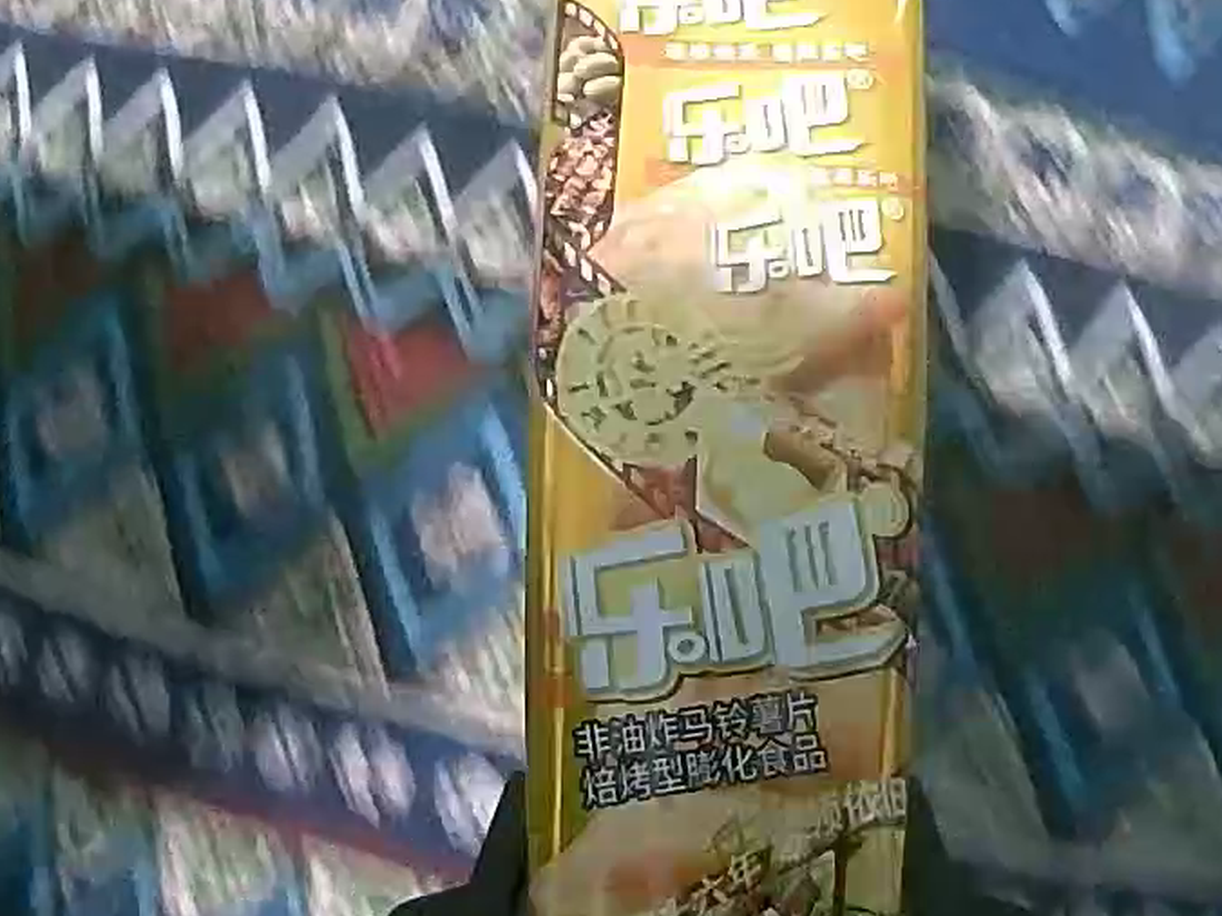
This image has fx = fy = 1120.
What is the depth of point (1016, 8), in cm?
18.2
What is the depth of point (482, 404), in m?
0.18
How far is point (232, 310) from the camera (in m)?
0.18
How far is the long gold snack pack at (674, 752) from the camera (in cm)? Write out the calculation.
Real size ≈ 3.1 cm
Opposite edges: (527, 748), (909, 759)
Size in the image = √((909 - 527)² + (759 - 748)²) = 382 px
Depth = focal length · real size / size in the image = 1120 · 3.1 / 382 = 9.1 cm
